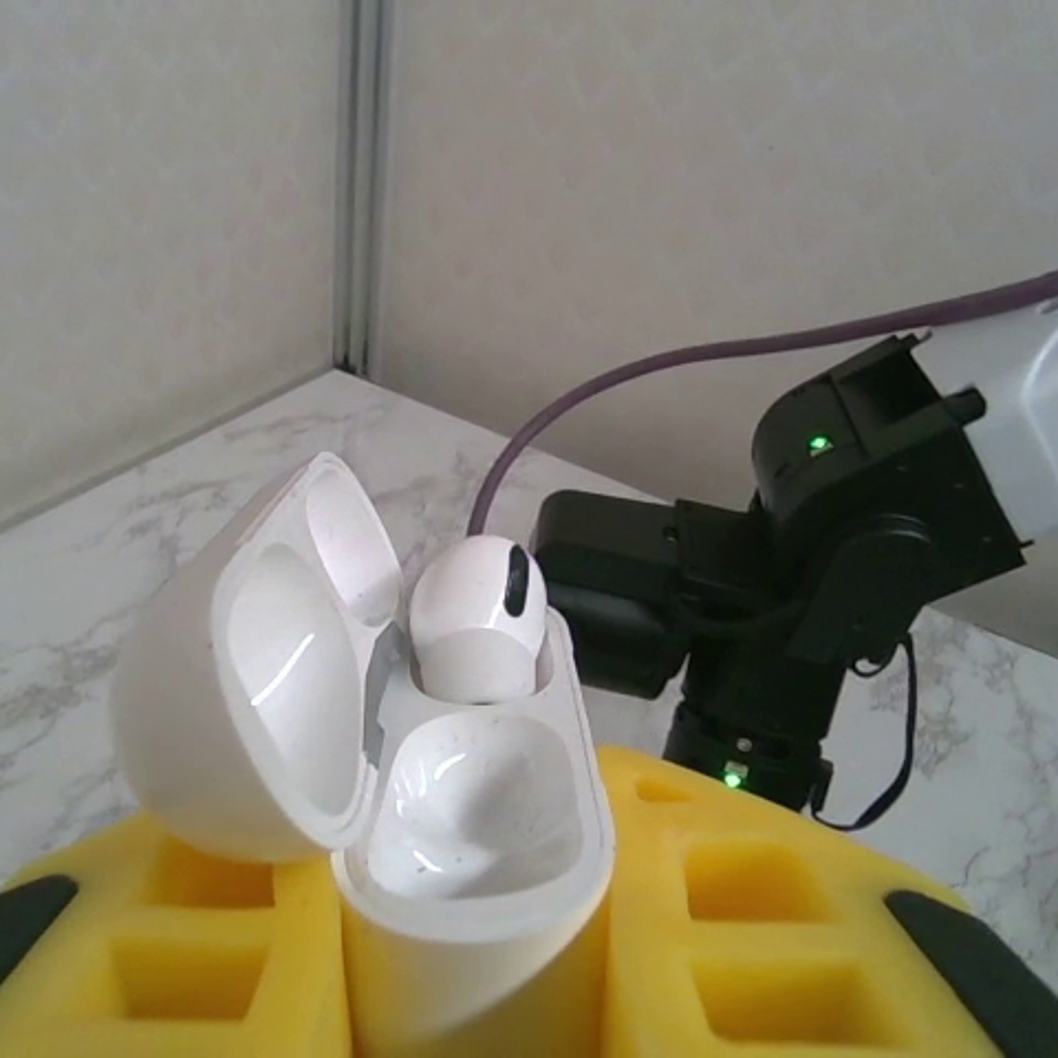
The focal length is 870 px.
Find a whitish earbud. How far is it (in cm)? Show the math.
Pixel: (479, 600)
Edges: (411, 619), (545, 619)
Apparent size = 545 − 411 = 134 px
True size ≈ 1.5 cm
Distance from the camera = focal length × true size / apparent size = 870 × 1.5 / 134 = 9.7 cm
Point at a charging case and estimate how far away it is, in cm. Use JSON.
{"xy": [483, 838], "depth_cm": 7.0}
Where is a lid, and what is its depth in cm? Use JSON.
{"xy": [228, 699], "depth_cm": 5.5}
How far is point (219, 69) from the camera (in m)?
0.654
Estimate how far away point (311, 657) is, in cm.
7.4
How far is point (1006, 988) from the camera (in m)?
0.054
